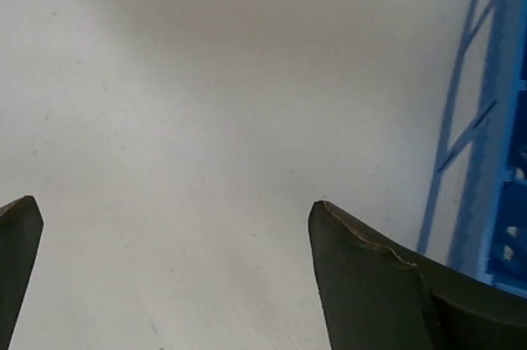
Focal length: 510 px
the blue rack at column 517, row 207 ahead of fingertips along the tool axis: 5.4 cm
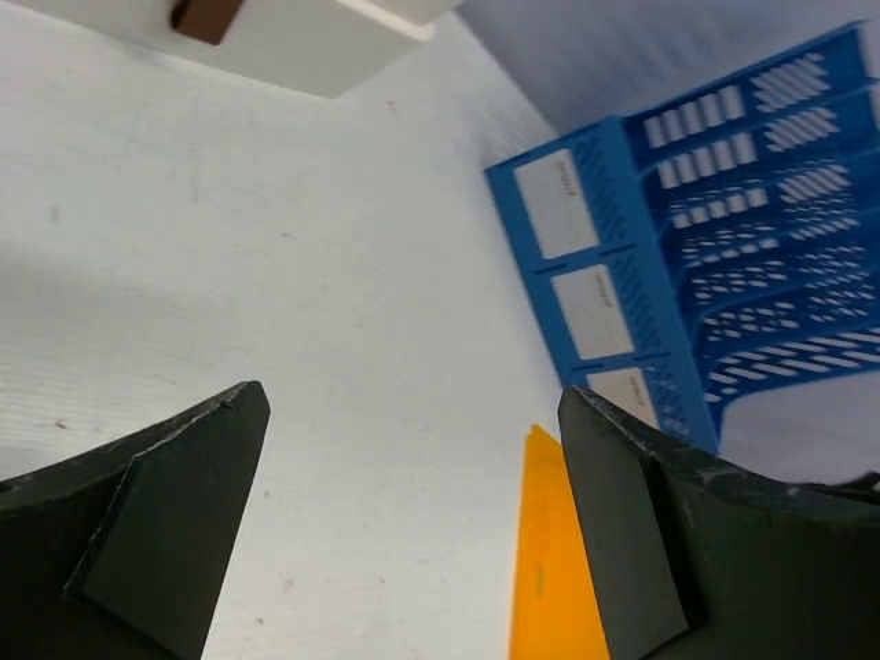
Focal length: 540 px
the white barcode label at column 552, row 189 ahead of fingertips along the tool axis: 31.7 cm
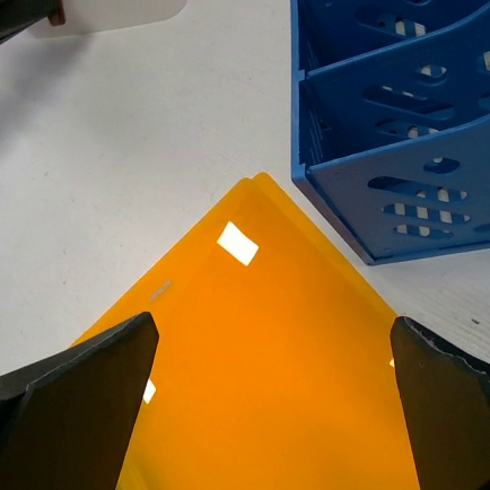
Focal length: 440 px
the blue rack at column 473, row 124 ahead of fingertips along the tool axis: 6.6 cm
